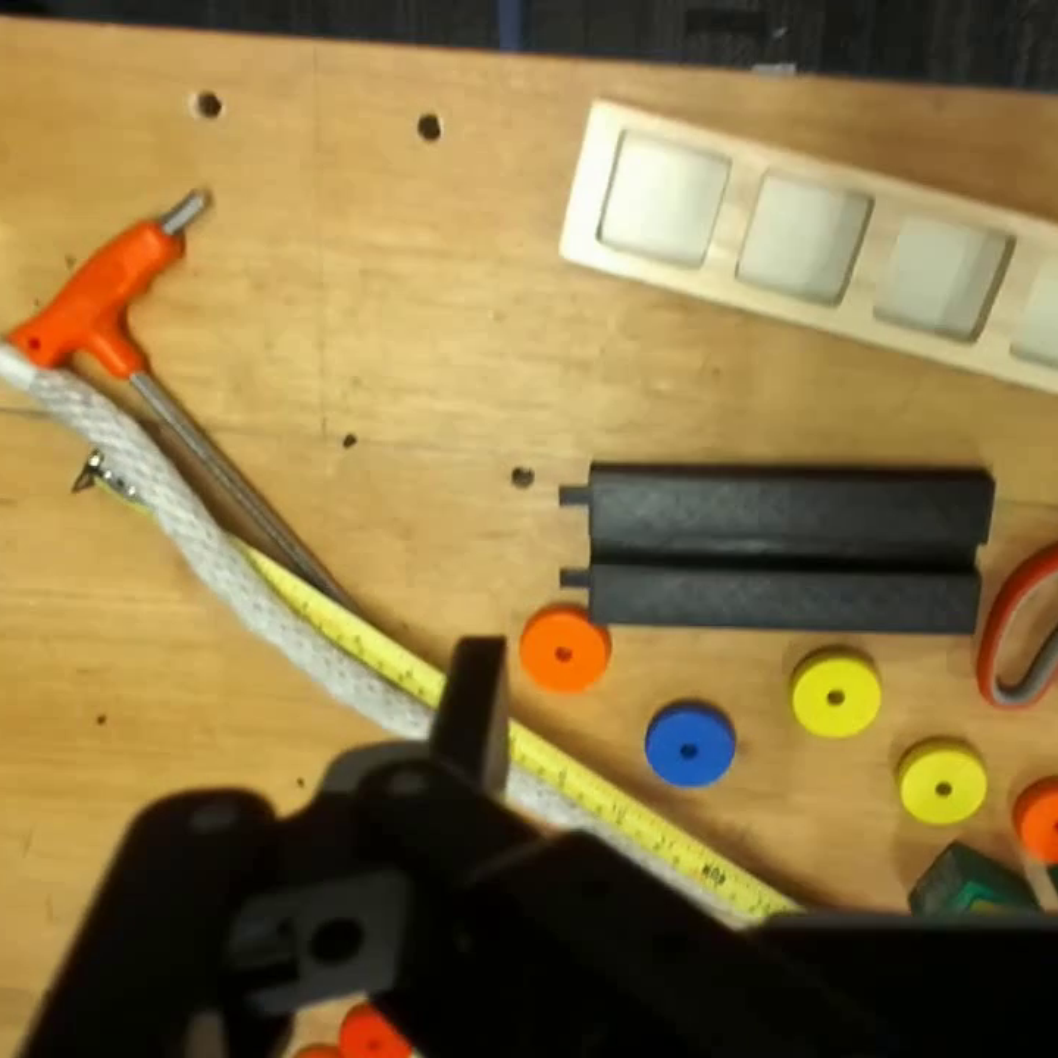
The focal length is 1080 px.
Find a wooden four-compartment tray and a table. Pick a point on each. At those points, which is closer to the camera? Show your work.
Wooden four-compartment tray: at (872, 249), depth ≈ 38.5 cm
Table: at (751, 833), depth ≈ 48.4 cm
Comparison: 38.5 < 48.4
Closer to the camera: wooden four-compartment tray
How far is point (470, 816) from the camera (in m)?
0.109
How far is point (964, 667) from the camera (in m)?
0.446
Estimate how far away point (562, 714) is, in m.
0.472
